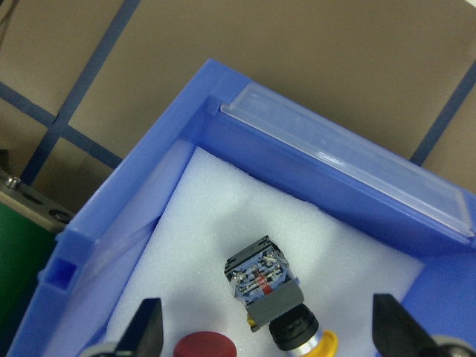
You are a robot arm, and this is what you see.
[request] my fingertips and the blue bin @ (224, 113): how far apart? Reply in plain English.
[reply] About 10.1 centimeters straight-line.
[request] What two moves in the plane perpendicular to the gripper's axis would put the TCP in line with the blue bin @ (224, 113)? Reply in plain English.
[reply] To center the blue bin @ (224, 113) on the tool axis, the gripper moves 2.0 centimeters to the left and 9.0 centimeters up.
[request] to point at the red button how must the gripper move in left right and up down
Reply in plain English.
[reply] 3.5 centimeters to the left and 6.2 centimeters down, then it's aligned.
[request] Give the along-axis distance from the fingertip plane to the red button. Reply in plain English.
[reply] 6.6 centimeters more.
